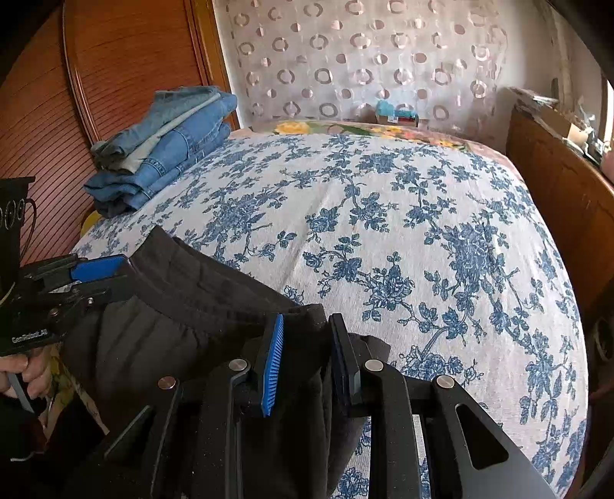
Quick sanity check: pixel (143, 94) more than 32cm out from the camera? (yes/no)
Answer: yes
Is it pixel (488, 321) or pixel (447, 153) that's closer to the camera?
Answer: pixel (488, 321)
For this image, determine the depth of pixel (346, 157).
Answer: 31.7cm
